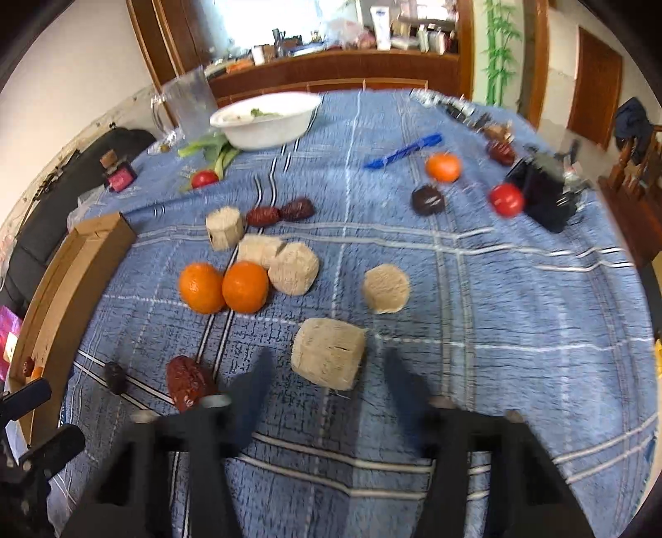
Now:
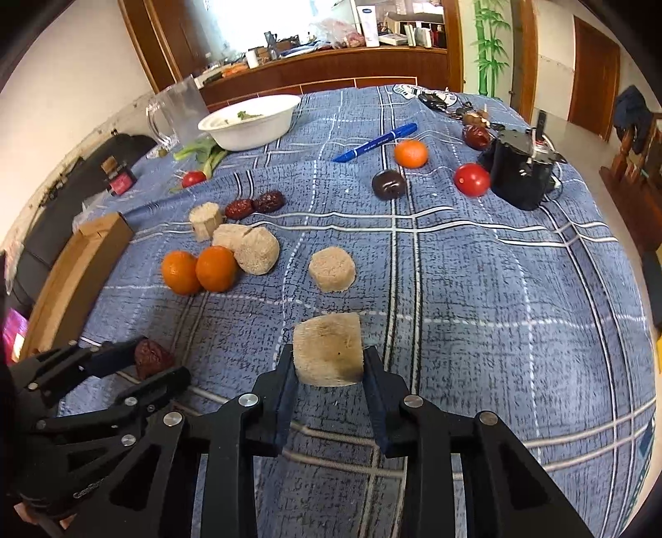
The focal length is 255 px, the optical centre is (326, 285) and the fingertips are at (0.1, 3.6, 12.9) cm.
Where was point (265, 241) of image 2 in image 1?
[306, 259]
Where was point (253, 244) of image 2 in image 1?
[293, 263]
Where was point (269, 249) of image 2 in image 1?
[310, 268]
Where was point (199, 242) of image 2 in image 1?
[216, 251]
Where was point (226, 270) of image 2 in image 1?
[260, 290]
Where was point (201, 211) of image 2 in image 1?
[220, 217]
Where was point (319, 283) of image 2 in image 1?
[375, 304]
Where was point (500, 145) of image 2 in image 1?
[534, 170]
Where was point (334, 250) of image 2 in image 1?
[389, 268]
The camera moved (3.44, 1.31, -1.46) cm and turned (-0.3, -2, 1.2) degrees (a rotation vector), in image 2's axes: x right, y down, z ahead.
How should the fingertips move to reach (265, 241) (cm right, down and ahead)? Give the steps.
Match in image 1: (306, 259)
Lens distortion: small
With the camera's turn undone = (306, 259) rotated by (0.3, 2, -1.2) degrees = (314, 258)
Shift in x = 314 - 265 = 49 px
Pixels from centre = 314 - 326 = -12 px
Depth = (focal length * move right - pixels from centre * move ahead) / shift = (255 * 3.44 - (-12) * (-1.46)) / 49 = (877.2 - 17.52) / 49 = 859.68 / 49 = 17.5 cm
Right of the camera = (x - centre x) * depth / focal length = (265 - 326) * 17.5 / 255 = -4.2 cm
Down from the camera = (y - centre y) * depth / focal length = (241 - 285) * 17.5 / 255 = -3.0 cm
From the fingertips = (right, down, depth) - fingertips = (-4.2, -3.0, 17.5) - (0.1, 3.6, 12.9) = (-4.3, -6.6, 4.6) cm
Would closing now pinch that exact spot? no
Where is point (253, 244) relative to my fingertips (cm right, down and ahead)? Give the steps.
Match in image 1: (293, 263)
Lens distortion: small
With the camera's turn undone = (293, 263) rotated by (0.3, 2, -1.2) degrees = (302, 262)
Shift in x = 302 - 253 = 49 px
Pixels from centre = 302 - 326 = -24 px
Depth = (focal length * move right - pixels from centre * move ahead) / shift = (255 * 3.44 - (-24) * (-1.46)) / 49 = (877.2 - 35.04) / 49 = 842.16 / 49 = 17.2 cm
Right of the camera ~ -5.2 cm
Down from the camera ~ -2.9 cm
From the fingertips = (right, down, depth) - fingertips = (-5.2, -2.9, 17.2) - (0.1, 3.6, 12.9) = (-5.3, -6.5, 4.3) cm
Would closing now pinch that exact spot? no
